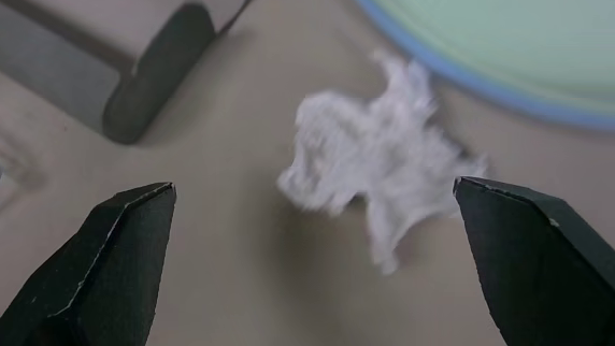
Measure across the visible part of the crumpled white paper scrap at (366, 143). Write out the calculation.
True span ≈ 5.0 cm
Endpoints: (319, 91), (431, 216)
Span in the image = √((431 − 319)² + (216 − 91)²) = 168 px
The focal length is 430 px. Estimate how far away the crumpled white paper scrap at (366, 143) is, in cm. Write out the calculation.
Distance = focal length × true span / span in the image = 430 × 5.0 / 168 = 12.8 cm
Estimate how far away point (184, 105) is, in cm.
14.5
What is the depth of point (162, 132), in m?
0.14
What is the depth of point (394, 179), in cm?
12.4
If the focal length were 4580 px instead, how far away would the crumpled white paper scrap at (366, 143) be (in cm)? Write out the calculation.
Distance = focal length × true span / span in the image = 4580 × 5.0 / 168 = 136.3 cm
